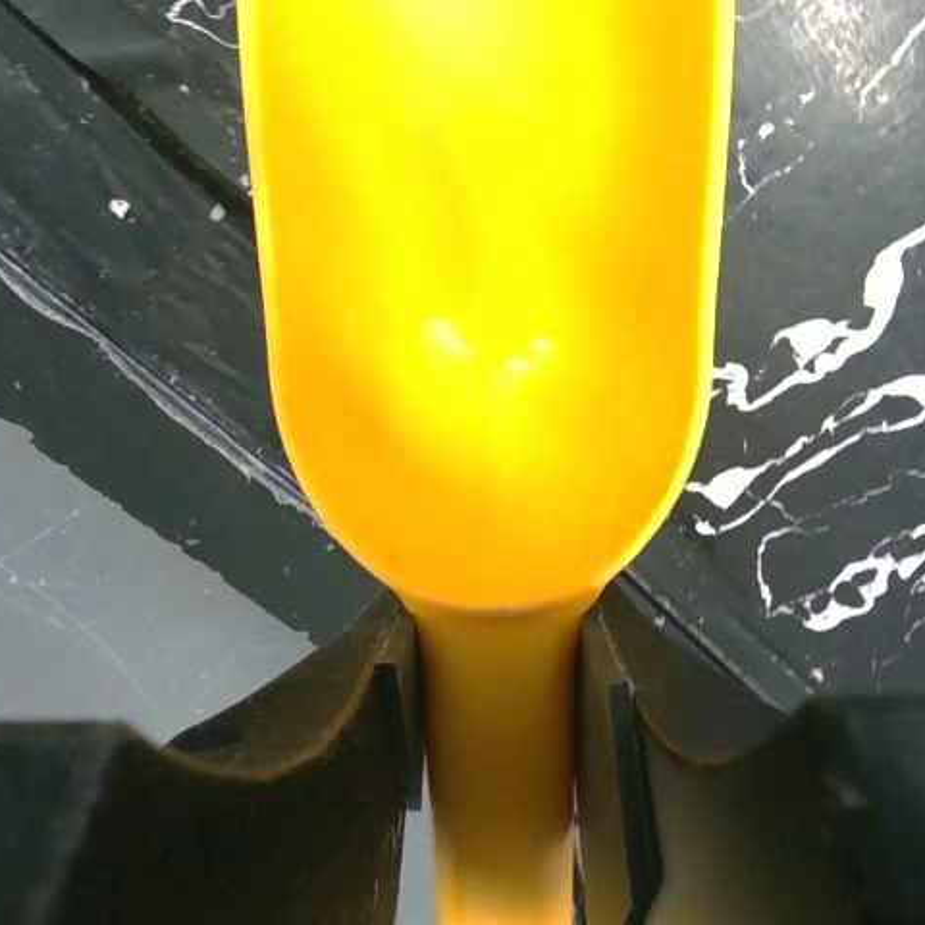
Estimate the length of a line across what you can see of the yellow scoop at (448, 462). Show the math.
True size ~ 5.4 cm
Edge pixels: (291, 462), (690, 462)
Size in the image = 690 - 291 = 399 px
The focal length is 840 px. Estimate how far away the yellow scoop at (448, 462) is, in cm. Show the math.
Distance = focal length * true size / size in the image = 840 * 5.4 / 399 = 11.4 cm
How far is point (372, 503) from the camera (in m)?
0.117
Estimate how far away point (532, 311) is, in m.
0.127
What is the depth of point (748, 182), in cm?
24.6
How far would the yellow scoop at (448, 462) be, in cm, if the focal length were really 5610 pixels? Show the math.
Distance = focal length * true size / size in the image = 5610 * 5.4 / 399 = 75.9 cm
